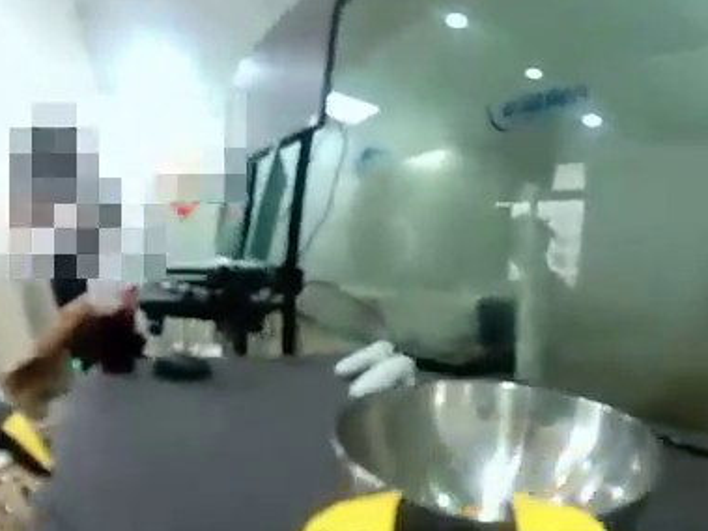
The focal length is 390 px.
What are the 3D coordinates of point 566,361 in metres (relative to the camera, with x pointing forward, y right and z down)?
(0.581, 0.358, 0.161)

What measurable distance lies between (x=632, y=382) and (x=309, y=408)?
1.569ft

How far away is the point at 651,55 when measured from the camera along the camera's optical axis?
1.461 ft

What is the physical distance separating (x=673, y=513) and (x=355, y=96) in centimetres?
145.0

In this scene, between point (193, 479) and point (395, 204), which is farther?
point (395, 204)

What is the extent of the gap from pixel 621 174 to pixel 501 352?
408 millimetres

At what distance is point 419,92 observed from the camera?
101.8cm

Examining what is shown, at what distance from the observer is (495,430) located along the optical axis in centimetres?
27.1

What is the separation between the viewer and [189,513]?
0.232 meters

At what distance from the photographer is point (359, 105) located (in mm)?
1323

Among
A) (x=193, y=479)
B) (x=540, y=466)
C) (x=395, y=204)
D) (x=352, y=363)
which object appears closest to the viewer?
(x=540, y=466)

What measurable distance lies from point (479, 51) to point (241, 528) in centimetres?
98.9

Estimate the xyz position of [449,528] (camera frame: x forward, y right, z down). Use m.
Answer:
(0.125, 0.032, 0.102)

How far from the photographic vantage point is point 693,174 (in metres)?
0.392

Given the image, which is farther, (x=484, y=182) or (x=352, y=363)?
(x=484, y=182)

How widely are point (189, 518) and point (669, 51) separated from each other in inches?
32.95

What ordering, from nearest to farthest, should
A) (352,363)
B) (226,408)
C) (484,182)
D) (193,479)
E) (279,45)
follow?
(193,479) < (226,408) < (352,363) < (484,182) < (279,45)

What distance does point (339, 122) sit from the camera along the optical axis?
4.784ft

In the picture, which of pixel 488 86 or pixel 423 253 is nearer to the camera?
pixel 488 86

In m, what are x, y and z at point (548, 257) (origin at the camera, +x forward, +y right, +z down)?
(0.630, 0.338, -0.021)

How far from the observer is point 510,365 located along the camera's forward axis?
0.696 meters

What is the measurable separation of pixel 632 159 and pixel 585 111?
0.447ft

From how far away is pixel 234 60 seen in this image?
281.6 centimetres
